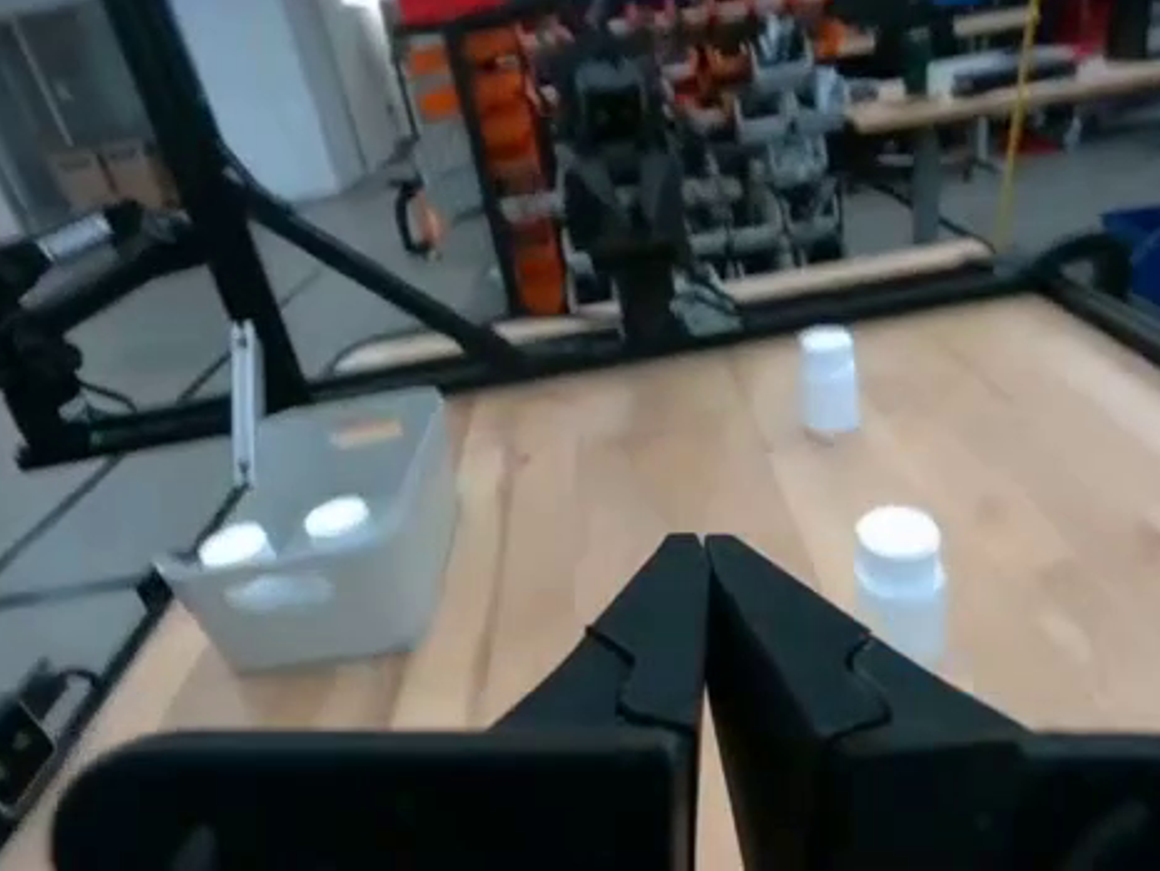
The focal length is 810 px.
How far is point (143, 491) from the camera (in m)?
2.786
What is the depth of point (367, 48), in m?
5.088
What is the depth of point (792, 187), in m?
2.628
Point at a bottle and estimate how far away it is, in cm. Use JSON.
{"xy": [899, 571], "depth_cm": 36.4}
